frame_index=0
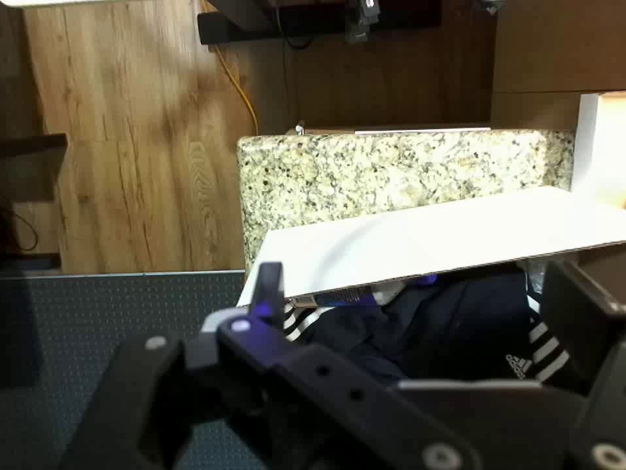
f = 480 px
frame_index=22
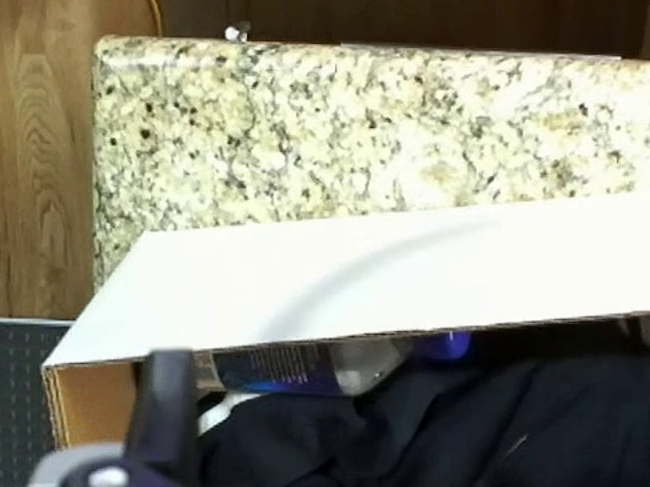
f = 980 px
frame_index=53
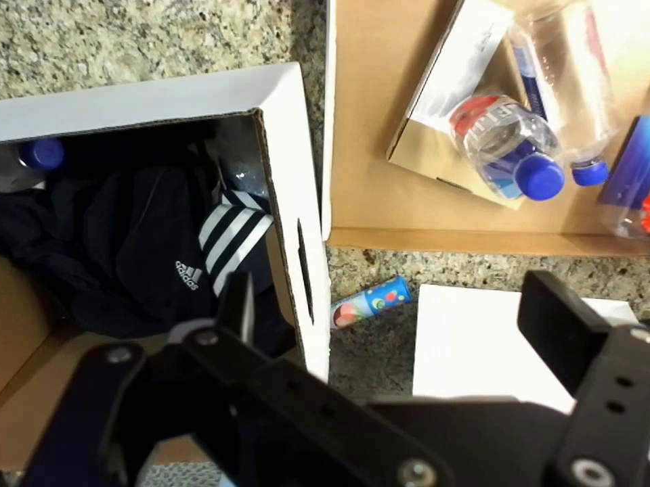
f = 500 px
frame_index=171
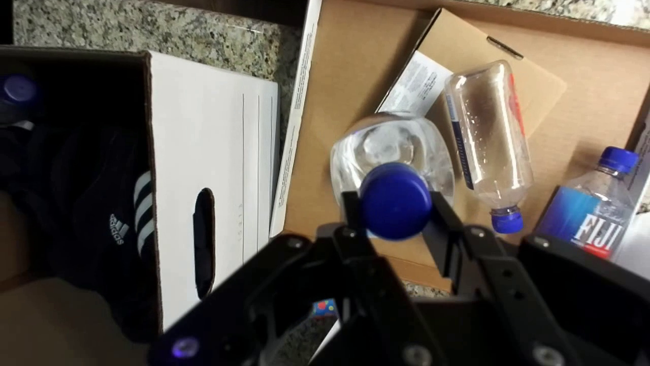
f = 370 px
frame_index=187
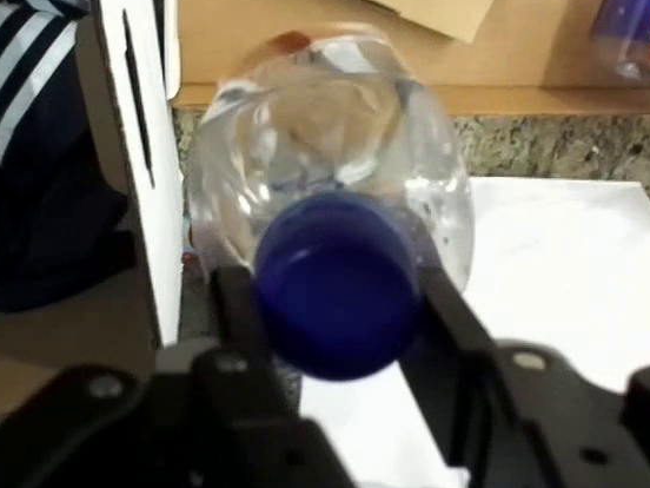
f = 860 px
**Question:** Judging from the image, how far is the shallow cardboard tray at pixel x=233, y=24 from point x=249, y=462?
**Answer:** 23.1 inches

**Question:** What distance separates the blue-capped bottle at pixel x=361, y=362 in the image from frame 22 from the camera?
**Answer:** 19.4 inches

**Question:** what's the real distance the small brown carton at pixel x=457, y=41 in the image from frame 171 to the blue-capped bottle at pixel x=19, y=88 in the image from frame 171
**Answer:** 17.7 inches

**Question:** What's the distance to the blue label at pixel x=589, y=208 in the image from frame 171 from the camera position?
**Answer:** 15.5 inches

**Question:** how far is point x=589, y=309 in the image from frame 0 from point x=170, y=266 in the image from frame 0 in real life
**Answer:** 62.3 inches

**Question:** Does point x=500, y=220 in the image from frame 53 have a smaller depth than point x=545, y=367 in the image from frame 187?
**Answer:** no

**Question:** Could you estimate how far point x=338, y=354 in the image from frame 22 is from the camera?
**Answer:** 19.3 inches

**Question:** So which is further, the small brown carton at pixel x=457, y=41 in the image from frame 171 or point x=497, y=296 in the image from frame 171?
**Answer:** the small brown carton at pixel x=457, y=41 in the image from frame 171

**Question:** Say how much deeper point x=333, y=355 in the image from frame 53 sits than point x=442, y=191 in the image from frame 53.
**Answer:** 4.8 inches

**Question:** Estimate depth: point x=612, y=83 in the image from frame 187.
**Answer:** 28.1 inches

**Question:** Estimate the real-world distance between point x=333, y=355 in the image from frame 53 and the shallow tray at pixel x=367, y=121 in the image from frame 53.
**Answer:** 13.4 inches

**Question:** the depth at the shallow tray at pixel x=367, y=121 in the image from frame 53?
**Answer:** 22.1 inches

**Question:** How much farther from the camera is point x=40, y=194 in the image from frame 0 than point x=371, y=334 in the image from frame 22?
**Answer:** 45.5 inches

